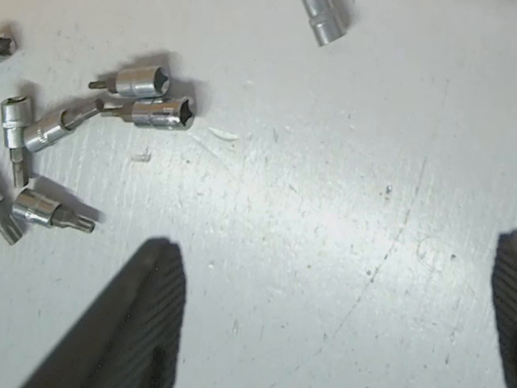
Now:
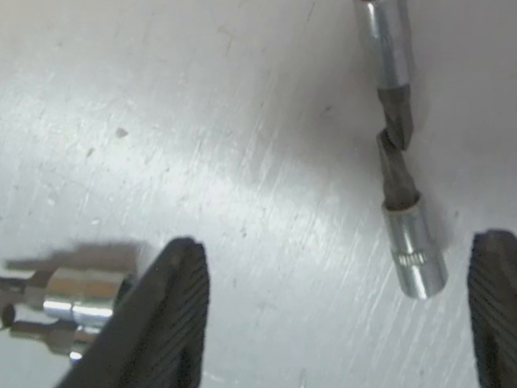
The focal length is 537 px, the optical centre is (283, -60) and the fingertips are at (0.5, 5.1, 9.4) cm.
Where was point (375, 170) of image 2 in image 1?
out of view
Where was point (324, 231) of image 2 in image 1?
[273, 23]
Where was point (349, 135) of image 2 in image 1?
out of view
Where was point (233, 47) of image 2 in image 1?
out of view
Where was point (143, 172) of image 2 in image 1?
[166, 5]
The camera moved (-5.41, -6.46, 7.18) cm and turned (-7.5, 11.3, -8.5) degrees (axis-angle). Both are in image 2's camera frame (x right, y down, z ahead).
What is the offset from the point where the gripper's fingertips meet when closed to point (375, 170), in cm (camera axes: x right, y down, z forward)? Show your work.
Match in image 1: out of view, so can't triangulate
Estimated depth ≈ 12.3 cm
Right of the camera ≈ 2.1 cm
Down from the camera ≈ 4.9 cm
From the fingertips = (right, down, depth) - fingertips = (2.1, 4.9, 12.3) - (0.5, 5.1, 9.4) = (1.6, -0.2, 2.9) cm
Would the fingertips close on that exact spot? no
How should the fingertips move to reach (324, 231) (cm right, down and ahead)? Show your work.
Match in image 1: (273, 23)
Lens distortion: small
Without the rotation = (273, 23) rotated by (7.5, -11.3, 8.5) degrees = (159, -57)
Disparity in y = -57 - 231 = -288 px
Pixels from centre = -57 - (-60) = 3 px
Depth = (focal length * move down - pixels from centre * move ahead) / disparity = (537 * (-6.46) - 3 * 7.18) / (-288) = (-3469.02 - 21.54) / (-288) = -3490.56 / (-288) = 12.1 cm
Right of the camera ≈ 0.9 cm
Down from the camera ≈ 6.1 cm
From the fingertips = (right, down, depth) - fingertips = (0.9, 6.1, 12.1) - (0.5, 5.1, 9.4) = (0.4, 1.0, 2.7) cm
Would the fingertips close on that exact spot? no
